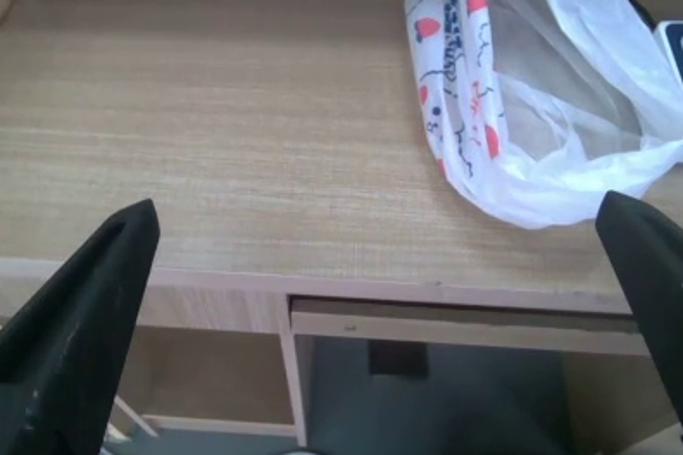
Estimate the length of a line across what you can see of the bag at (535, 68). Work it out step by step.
Physical size: about 20.1 cm
Edges: (426, 132), (635, 11)
Apparent size = sqrt((635 - 426)^2 + (132 - 11)^2) = 241 px
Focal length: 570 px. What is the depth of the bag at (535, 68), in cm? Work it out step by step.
Depth = focal length * physical size / apparent size = 570 * 20.1 / 241 = 47.5 cm
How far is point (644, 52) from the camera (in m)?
0.437
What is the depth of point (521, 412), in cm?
101.4
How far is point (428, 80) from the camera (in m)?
0.456
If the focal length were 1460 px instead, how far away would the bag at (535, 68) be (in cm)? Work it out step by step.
Depth = focal length * physical size / apparent size = 1460 * 20.1 / 241 = 121.8 cm
